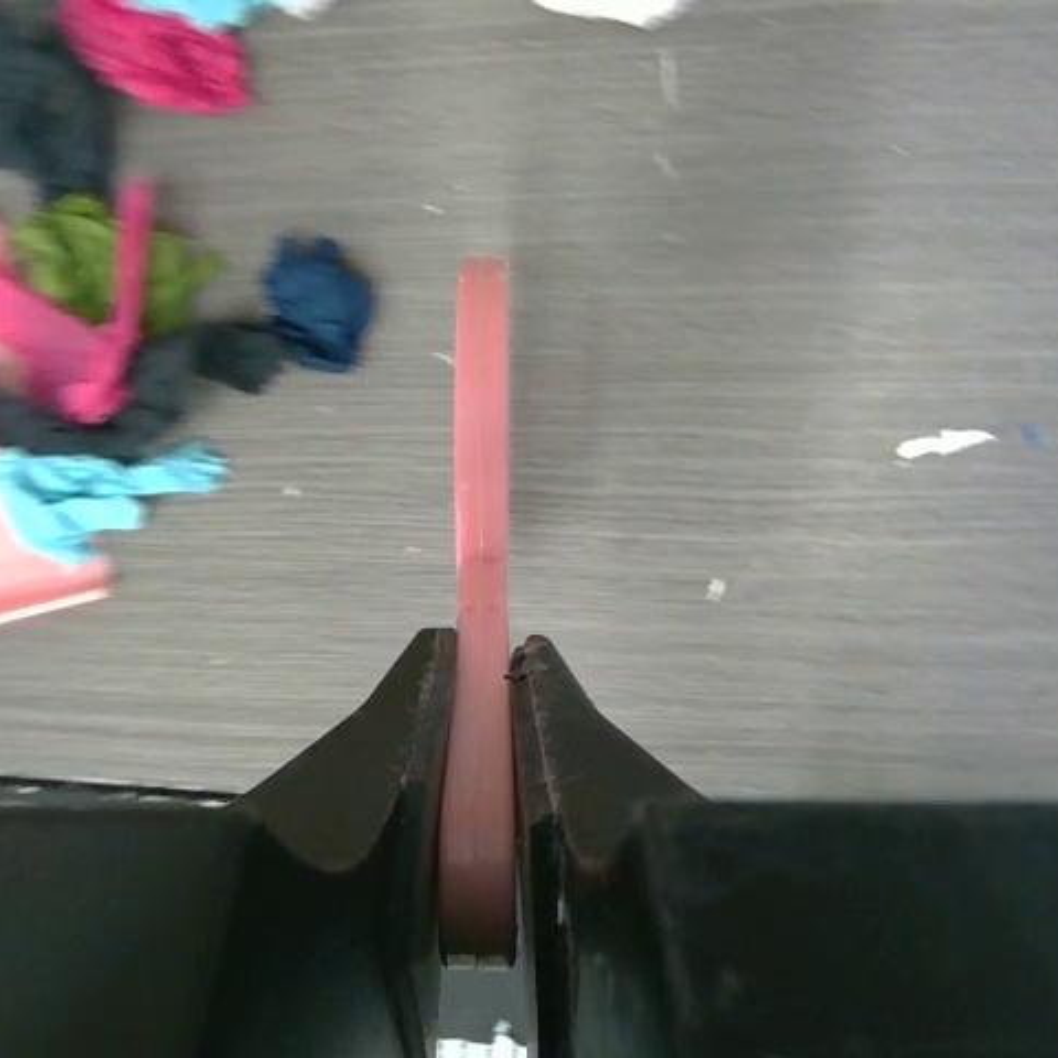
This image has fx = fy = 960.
Compared to the dark blue scrap at [318, 292], does the pink brush at [78, 353] lie to the left or the right in this wrist-camera image?
=> left
Is the dark blue scrap at [318, 292] too wide for a 0.6 inches grip?
=> yes
